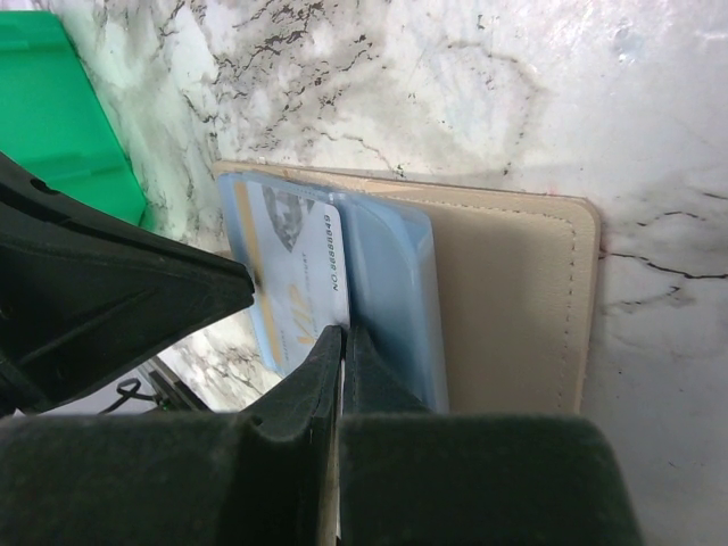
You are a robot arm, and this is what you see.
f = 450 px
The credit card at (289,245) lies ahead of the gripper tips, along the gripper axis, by 27 mm.
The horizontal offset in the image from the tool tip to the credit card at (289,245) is 21 mm left.
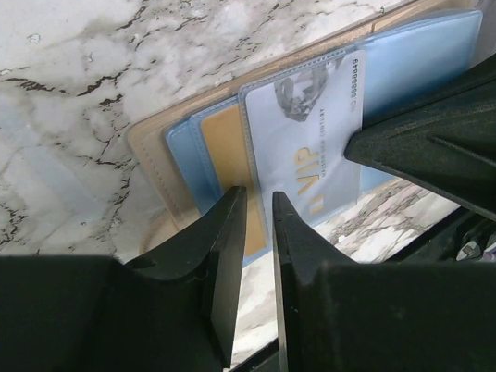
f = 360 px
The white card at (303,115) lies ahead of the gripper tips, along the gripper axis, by 25 mm.
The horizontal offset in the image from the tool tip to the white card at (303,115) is 20 mm right.
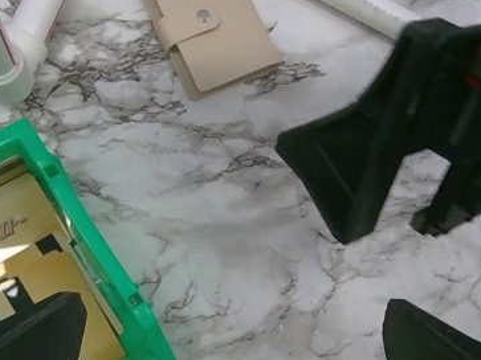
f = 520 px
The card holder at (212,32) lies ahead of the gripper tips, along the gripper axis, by 297 mm.
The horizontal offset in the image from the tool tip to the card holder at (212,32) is 22 mm left.
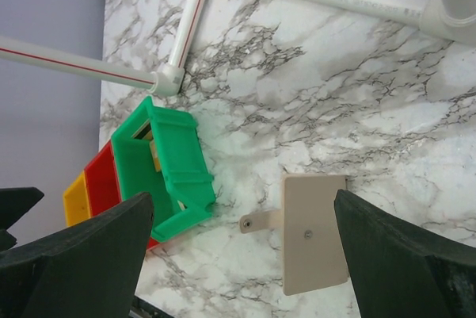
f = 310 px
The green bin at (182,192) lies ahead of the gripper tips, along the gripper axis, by 140 mm.
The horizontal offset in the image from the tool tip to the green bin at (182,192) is 85 mm left.
